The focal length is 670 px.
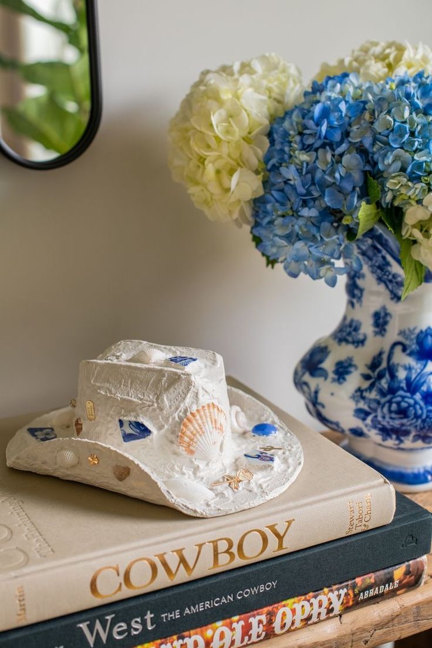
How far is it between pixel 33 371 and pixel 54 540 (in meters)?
0.31

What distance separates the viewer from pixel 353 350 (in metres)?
0.71

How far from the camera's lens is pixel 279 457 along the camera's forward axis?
22.5 inches

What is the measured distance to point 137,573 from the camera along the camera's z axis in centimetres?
46

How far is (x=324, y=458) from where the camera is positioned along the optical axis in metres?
0.59

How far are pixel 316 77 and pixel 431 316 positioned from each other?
28cm

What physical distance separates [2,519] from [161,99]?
18.8 inches

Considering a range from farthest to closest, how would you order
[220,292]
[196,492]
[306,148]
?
[220,292] → [306,148] → [196,492]

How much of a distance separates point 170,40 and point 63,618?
59 centimetres

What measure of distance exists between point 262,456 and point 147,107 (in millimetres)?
411

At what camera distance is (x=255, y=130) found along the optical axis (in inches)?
25.3

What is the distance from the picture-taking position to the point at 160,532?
478mm

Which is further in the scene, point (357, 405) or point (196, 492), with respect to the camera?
point (357, 405)

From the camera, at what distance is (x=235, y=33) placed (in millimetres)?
774

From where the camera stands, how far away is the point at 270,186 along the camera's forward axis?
2.08 ft

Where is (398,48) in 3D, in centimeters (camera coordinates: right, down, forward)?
(19, -28, 70)

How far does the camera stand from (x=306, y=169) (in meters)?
0.59

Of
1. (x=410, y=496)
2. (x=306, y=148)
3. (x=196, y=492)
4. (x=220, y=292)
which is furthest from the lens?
(x=220, y=292)

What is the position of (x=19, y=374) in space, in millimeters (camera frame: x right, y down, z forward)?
(-217, 55, 743)

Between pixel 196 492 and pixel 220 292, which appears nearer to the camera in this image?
pixel 196 492

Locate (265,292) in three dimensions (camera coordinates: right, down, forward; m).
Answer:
(0.06, -0.04, 0.86)

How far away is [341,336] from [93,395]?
1.00 feet

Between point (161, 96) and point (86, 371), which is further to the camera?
point (161, 96)
